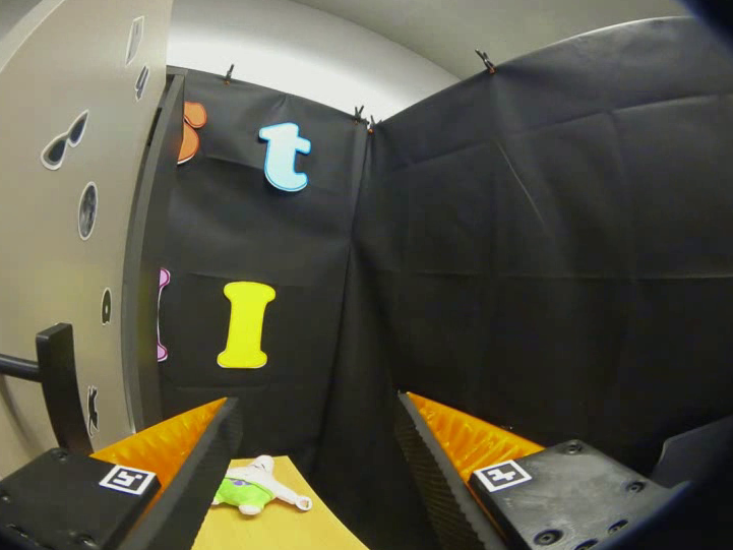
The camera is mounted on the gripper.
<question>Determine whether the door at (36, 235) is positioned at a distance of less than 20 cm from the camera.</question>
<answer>yes</answer>
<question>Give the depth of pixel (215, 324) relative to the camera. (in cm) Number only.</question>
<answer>93.8</answer>
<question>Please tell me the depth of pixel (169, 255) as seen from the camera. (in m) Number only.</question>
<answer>0.825</answer>
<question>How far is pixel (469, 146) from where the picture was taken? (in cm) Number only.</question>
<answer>83.4</answer>
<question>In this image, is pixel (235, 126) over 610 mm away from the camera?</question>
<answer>yes</answer>
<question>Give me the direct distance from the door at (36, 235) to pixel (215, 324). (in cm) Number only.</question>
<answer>92.6</answer>
